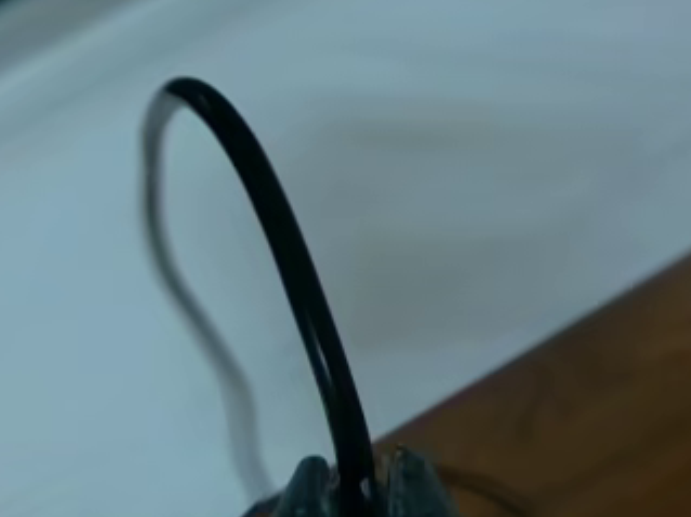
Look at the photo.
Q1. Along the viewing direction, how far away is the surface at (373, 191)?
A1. It's roughly 37.5 centimetres from the lens.

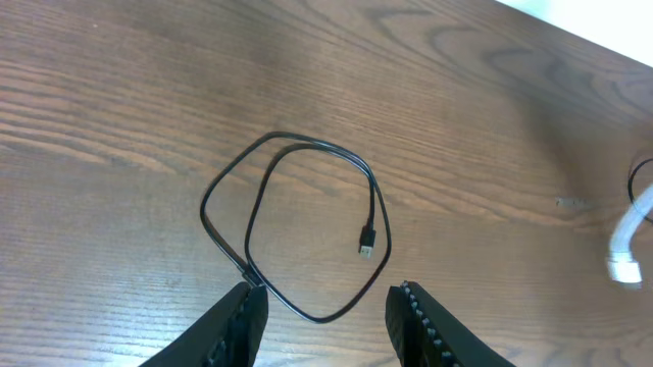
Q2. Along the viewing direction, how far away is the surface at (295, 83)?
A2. It's roughly 39.4 centimetres from the lens.

